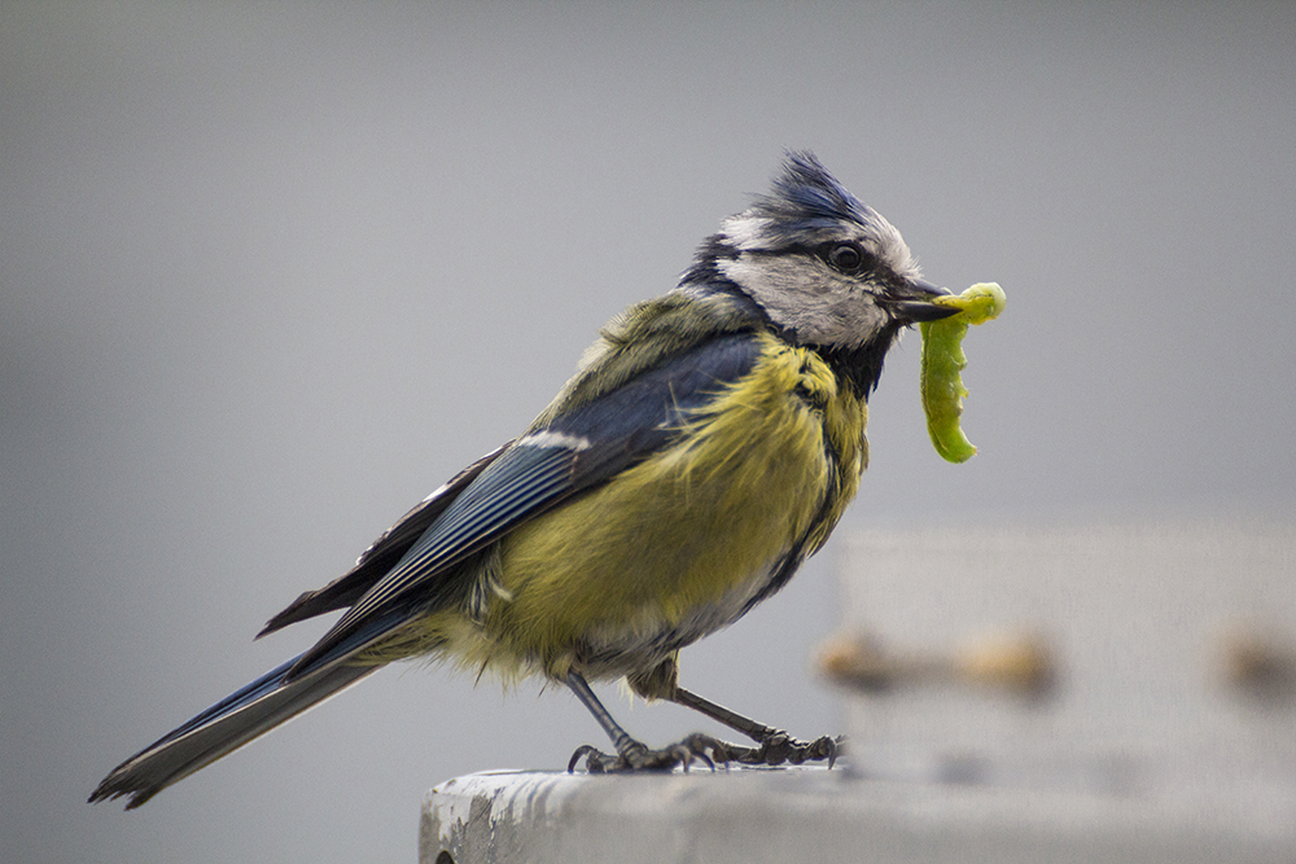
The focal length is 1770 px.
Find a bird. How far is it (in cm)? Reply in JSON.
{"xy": [627, 494], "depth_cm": 19.3}
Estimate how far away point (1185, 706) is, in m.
0.121
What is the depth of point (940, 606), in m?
0.134
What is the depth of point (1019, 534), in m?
0.130
